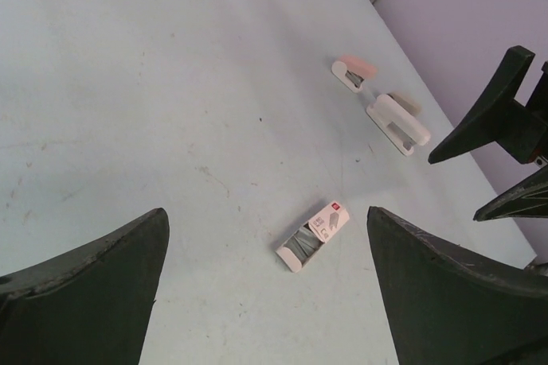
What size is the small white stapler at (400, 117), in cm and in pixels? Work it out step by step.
Physical size ≈ 10.2 cm
Endpoints: (380, 95), (423, 144)
Size in the image = √((423 − 380)² + (144 − 95)²) = 65 px
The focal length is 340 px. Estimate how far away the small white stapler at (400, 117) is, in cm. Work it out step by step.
Depth = focal length × physical size / size in the image = 340 × 10.2 / 65 = 53.4 cm
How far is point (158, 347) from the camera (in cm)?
24.8
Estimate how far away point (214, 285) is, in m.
0.292
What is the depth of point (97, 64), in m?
0.338
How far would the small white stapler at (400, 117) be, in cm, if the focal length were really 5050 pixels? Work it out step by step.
Depth = focal length × physical size / size in the image = 5050 × 10.2 / 65 = 792.5 cm
